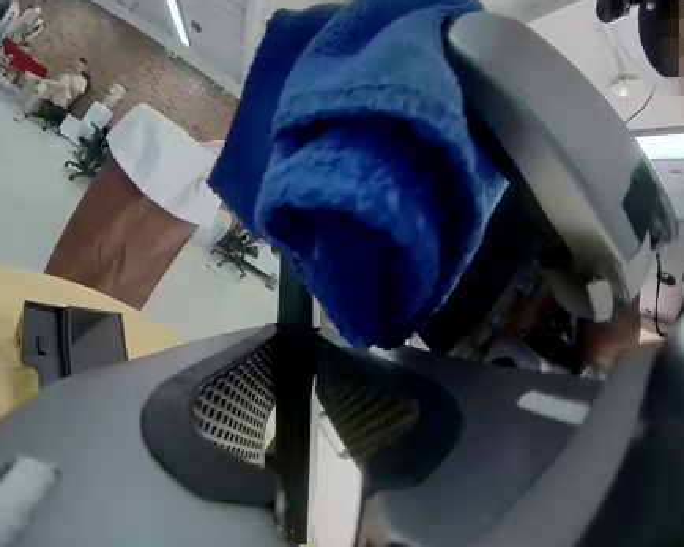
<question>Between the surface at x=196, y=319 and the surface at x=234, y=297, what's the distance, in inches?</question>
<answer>32.7 in</answer>
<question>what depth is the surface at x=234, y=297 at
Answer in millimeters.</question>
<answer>2744 mm</answer>
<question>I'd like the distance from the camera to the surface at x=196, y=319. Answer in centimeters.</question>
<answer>192.5 cm</answer>
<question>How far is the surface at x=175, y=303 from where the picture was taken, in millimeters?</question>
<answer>1827 mm</answer>
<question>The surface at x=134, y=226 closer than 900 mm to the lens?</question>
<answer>yes</answer>
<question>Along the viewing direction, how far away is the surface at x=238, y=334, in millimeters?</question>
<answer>76 mm</answer>
